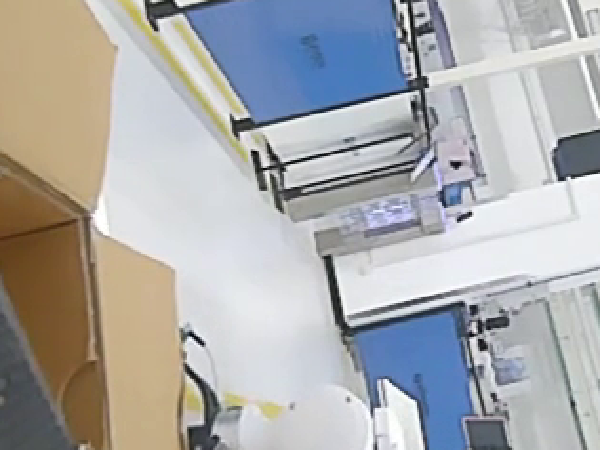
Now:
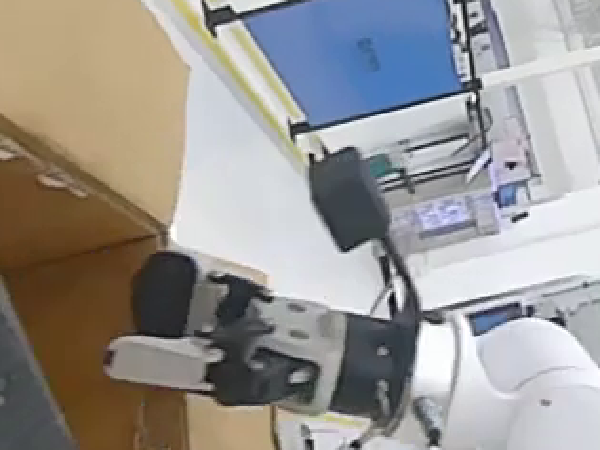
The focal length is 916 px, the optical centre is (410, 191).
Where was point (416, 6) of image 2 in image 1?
[361, 4]
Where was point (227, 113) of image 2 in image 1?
[166, 106]
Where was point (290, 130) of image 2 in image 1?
[233, 126]
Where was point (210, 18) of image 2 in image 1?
[151, 11]
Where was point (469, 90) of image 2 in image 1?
[414, 89]
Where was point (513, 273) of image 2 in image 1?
[457, 272]
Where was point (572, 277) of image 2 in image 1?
[516, 276]
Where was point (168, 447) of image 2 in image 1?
[88, 441]
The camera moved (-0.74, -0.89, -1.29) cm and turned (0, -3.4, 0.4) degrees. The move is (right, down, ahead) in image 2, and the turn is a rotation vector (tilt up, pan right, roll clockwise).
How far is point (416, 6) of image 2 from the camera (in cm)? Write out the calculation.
Same point in image 1: (361, 4)
Lens distortion: small
With the camera's turn undone = (361, 4) rotated by (0, 3.4, -0.4) degrees = (414, 4)
Parallax in x = 414 − 416 = -2 px, too small to triangulate
Estimated depth ≈ 393.8 cm
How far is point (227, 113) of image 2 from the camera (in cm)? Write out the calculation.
Same point in image 1: (166, 106)
Lens distortion: small
With the camera's turn undone = (166, 106) rotated by (0, 3.4, -0.4) degrees = (223, 109)
Parallax in x = 223 − 227 = -4 px, too small to triangulate
Estimated depth ≈ 392.9 cm
